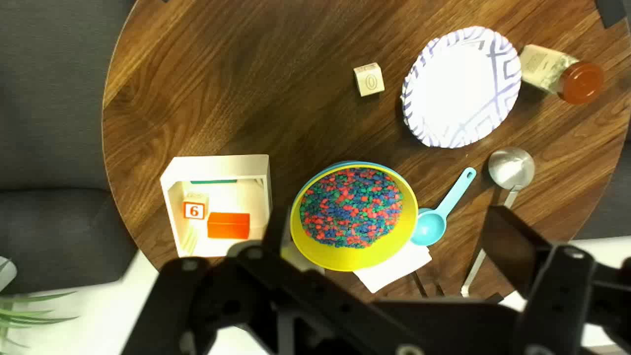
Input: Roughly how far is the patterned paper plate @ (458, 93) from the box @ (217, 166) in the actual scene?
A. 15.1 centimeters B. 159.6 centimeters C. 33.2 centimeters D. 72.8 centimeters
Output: C
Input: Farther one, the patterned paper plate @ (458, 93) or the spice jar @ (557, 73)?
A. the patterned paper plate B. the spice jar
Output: A
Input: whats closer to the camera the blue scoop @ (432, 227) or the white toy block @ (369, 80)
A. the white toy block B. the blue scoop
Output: A
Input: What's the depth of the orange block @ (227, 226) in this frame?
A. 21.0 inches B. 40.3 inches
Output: A
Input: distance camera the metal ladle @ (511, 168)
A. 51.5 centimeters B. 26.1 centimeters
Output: A
